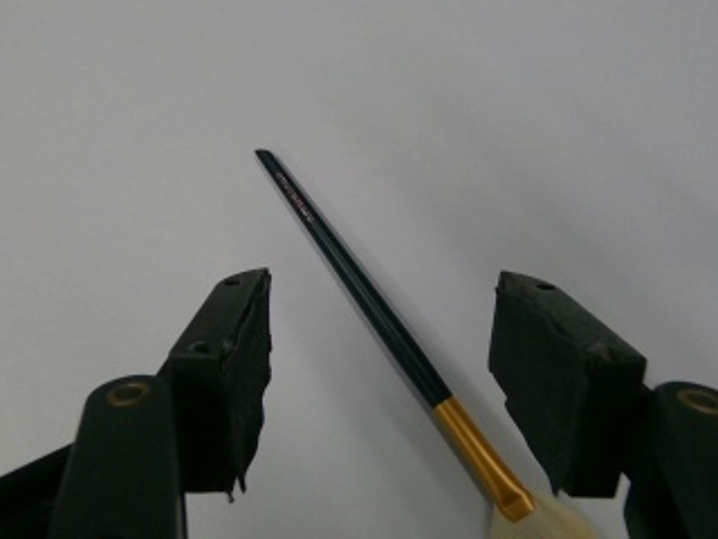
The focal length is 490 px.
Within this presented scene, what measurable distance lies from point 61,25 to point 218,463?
0.233 metres

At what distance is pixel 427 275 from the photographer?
0.159m

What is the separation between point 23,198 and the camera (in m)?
0.186

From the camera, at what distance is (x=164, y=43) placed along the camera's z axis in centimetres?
20.5

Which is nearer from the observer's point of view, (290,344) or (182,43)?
(290,344)

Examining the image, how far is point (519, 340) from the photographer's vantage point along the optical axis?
0.091 meters

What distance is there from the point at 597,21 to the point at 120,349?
0.210 meters

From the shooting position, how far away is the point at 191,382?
68 mm

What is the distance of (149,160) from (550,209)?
148 millimetres

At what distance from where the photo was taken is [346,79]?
0.188 m

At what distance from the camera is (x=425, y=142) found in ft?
0.576

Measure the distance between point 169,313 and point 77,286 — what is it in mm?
39

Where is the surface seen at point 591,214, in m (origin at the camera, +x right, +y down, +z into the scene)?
(0.075, -0.018, 0.161)

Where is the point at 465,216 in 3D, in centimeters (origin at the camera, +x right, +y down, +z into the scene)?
(3.5, -1.8, 16.5)

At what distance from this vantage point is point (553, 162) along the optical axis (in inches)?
6.62

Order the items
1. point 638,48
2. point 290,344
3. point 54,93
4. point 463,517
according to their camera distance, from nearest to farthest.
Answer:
point 463,517, point 290,344, point 638,48, point 54,93

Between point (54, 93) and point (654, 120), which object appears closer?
point (654, 120)
